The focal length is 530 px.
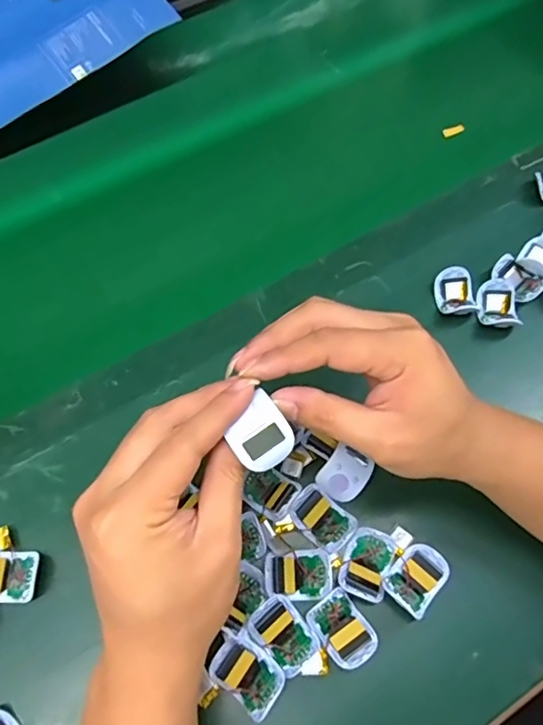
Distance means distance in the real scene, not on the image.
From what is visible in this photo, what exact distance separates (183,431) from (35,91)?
0.45 meters

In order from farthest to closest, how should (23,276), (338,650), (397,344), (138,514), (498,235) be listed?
(23,276)
(498,235)
(338,650)
(397,344)
(138,514)

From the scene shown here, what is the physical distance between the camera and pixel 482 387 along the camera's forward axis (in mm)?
411

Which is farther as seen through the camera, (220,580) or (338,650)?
(338,650)

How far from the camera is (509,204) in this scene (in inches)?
18.76

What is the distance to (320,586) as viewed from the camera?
0.33 meters

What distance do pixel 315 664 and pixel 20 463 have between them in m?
0.24

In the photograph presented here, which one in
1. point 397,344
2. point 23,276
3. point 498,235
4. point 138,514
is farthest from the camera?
point 23,276

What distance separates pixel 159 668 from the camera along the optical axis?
237mm

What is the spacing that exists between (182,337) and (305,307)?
0.17 meters

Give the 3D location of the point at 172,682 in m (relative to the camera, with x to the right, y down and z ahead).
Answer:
(-0.045, 0.146, 0.239)

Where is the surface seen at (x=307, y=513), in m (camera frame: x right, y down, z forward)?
(0.024, 0.102, 0.356)

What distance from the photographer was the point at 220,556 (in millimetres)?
243

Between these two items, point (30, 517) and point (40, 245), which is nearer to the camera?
point (30, 517)

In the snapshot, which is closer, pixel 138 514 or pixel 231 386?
pixel 138 514

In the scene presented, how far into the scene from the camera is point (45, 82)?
20.59 inches

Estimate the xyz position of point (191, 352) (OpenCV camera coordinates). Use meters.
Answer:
(-0.064, -0.008, 0.420)

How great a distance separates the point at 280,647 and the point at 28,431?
232mm

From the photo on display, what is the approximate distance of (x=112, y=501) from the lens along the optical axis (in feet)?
0.76

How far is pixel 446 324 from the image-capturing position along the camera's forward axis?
0.43m

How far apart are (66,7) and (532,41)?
2.099ft

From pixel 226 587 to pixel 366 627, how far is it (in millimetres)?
125

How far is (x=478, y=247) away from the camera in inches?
17.79
